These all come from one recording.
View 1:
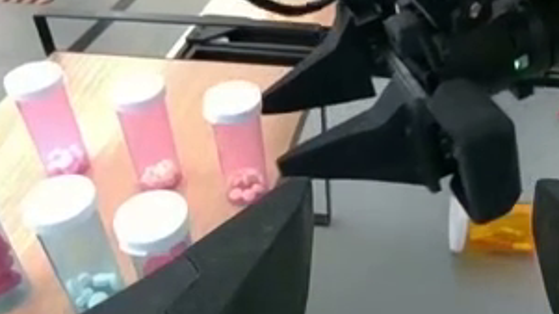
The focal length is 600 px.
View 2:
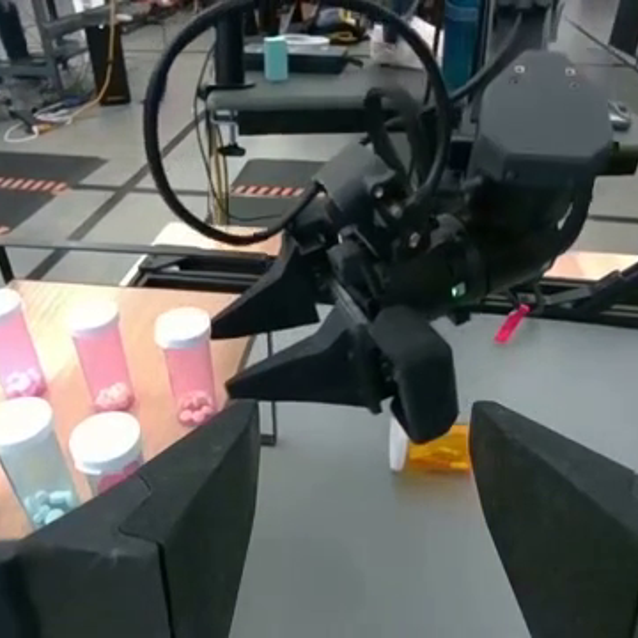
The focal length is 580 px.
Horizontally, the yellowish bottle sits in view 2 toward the right.
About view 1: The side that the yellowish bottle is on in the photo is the right.
